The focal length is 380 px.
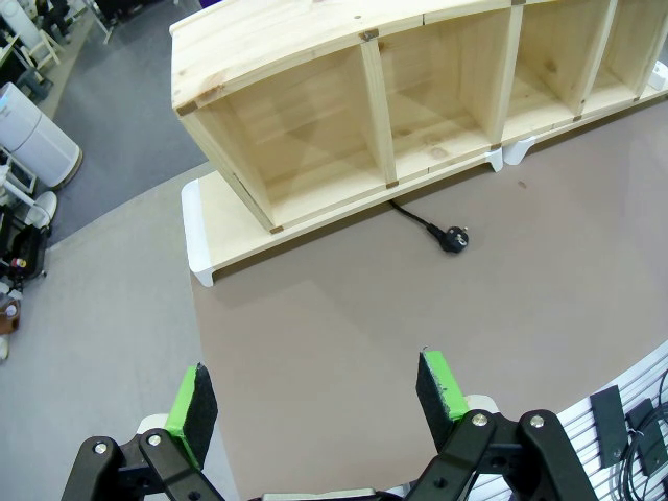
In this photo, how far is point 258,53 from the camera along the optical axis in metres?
0.342

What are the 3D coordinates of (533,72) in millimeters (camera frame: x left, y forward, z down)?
(-385, 597, -353)

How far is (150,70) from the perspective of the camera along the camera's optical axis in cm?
245.1

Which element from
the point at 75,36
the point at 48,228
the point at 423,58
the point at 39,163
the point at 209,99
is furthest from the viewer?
the point at 75,36

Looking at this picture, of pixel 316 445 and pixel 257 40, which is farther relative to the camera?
pixel 316 445

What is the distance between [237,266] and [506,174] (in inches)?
19.56

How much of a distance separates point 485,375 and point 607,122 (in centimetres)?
57.7

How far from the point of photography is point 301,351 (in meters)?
0.561

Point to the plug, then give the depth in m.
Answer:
(456,238), 0.557 m

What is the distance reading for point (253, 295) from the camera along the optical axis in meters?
0.614

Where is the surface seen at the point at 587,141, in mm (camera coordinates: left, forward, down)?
(-491, 595, -222)

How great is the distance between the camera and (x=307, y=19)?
13.94 inches

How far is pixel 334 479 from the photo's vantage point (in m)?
0.472

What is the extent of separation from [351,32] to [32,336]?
233.4cm

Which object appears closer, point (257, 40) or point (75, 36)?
point (257, 40)

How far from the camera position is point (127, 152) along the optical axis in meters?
2.077

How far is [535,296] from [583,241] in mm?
136

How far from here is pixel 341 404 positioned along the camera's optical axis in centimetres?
51.6
